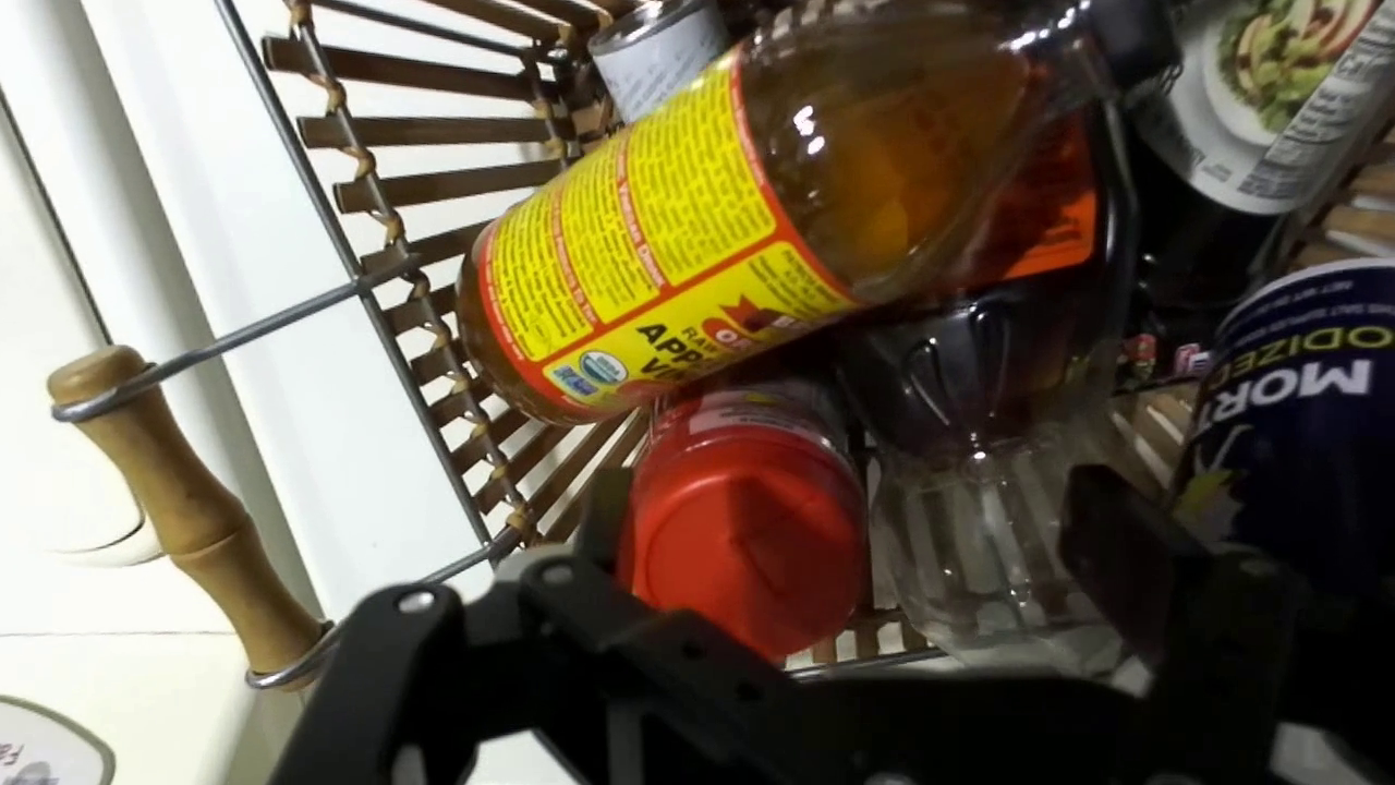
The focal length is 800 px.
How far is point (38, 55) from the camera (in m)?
0.291
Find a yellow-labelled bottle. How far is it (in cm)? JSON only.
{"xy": [654, 230], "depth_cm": 18.2}
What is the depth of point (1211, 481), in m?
0.203
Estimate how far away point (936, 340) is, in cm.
22.1
